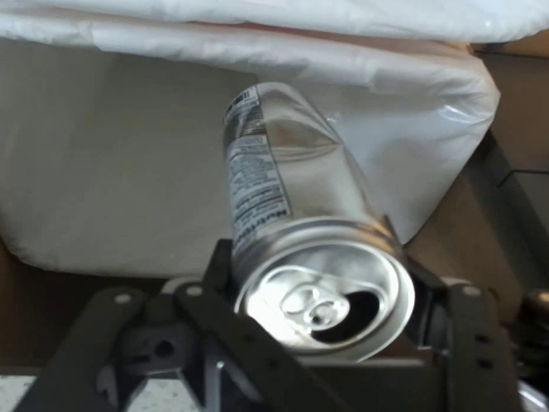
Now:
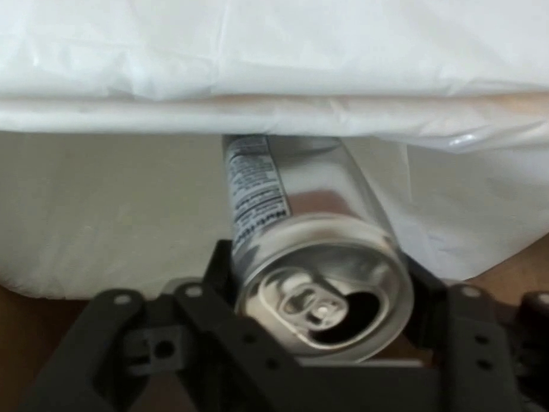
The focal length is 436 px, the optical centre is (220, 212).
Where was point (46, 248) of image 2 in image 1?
[53, 209]
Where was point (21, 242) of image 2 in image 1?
[35, 197]
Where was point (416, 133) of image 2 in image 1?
[340, 65]
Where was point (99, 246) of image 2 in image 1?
[98, 213]
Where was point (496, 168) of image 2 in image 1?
[404, 131]
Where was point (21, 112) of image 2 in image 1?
[89, 26]
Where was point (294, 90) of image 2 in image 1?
[264, 21]
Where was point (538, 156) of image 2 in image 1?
[428, 114]
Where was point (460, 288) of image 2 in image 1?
on the gripper
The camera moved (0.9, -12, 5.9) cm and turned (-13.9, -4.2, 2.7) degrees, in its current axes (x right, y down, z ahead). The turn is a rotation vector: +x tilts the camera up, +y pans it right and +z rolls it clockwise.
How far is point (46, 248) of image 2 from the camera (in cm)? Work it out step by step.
Same point in image 1: (53, 209)
Lens distortion: small
Corrected for the turn = (53, 209) rotated by (13.9, 4.2, -2.7) degrees = (82, 110)
Disparity in y = 110 - 248 = -138 px
Pixels from centre = 110 - 212 = -102 px
Depth = (focal length · move down - pixels from centre · move ahead) / disparity = (436 · (-12) - (-102) · 5.9) / (-138) = (-5232 - (-601.8)) / (-138) = -4630.2 / (-138) = 33.6 cm
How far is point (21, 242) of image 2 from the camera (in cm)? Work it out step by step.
Same point in image 1: (35, 197)
Lens distortion: small
Corrected for the turn = (35, 197) rotated by (13.9, 4.2, -2.7) degrees = (63, 98)
Disparity in y = 98 - 242 = -144 px
Pixels from centre = 98 - 212 = -114 px
Depth = (focal length · move down - pixels from centre · move ahead) / disparity = (436 · (-12) - (-114) · 5.9) / (-144) = (-5232 - (-672.6)) / (-144) = -4559.4 / (-144) = 31.7 cm
